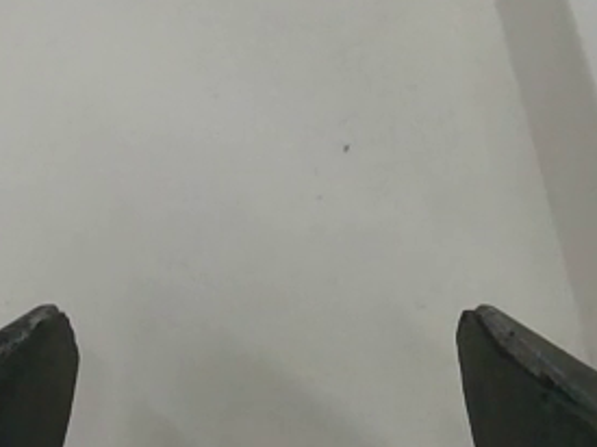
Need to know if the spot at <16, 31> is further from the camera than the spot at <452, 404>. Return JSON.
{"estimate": true}
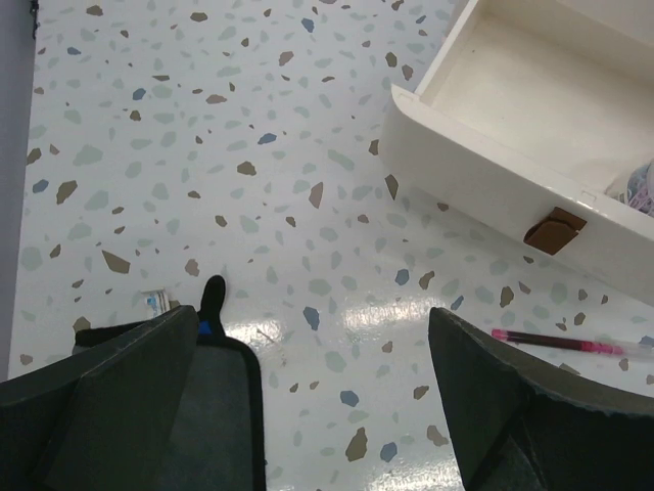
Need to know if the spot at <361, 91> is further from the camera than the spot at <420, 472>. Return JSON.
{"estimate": true}
